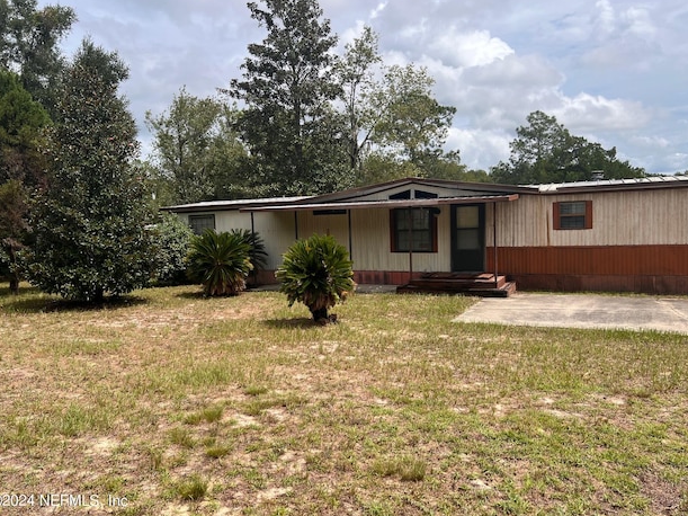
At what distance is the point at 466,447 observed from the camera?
3.36 m

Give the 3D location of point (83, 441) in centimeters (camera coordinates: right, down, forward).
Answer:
(-198, 139, 367)

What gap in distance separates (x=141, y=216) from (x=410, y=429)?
854cm

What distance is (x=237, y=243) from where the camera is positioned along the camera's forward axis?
11.5m

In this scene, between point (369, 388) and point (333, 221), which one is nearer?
point (369, 388)

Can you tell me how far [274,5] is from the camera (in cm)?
2493

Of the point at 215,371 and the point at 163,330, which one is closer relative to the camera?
the point at 215,371

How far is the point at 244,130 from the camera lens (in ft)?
81.3

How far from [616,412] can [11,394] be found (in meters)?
5.58

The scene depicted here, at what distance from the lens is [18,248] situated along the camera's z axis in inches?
436

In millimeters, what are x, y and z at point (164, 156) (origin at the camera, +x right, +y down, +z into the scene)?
(-11571, -6594, 30937)

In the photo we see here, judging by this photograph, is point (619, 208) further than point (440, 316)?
Yes

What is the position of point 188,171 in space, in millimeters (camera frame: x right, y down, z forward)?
(-9773, -5425, 30098)

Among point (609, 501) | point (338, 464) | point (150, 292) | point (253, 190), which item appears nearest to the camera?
point (609, 501)

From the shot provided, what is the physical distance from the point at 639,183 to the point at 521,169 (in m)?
48.2

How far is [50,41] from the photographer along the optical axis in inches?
1108

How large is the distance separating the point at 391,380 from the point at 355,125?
24.8m

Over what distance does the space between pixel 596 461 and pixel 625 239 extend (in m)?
8.65

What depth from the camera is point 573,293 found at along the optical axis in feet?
34.6

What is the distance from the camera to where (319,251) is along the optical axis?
299 inches

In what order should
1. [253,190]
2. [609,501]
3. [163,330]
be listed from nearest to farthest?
1. [609,501]
2. [163,330]
3. [253,190]

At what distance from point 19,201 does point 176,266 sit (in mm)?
4125

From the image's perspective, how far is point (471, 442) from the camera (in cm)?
345
